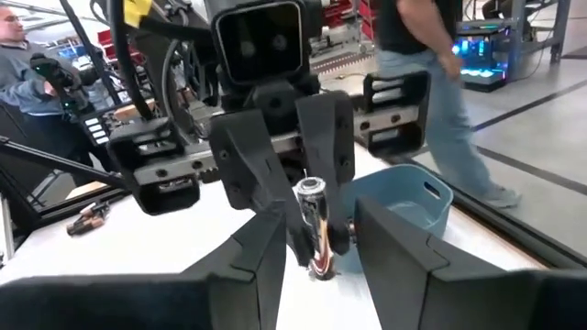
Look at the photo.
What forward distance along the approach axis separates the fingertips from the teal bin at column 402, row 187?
approximately 28.8 cm
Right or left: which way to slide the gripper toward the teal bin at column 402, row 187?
right
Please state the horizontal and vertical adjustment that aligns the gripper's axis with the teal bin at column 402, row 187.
14.4 cm to the right, 12.3 cm down
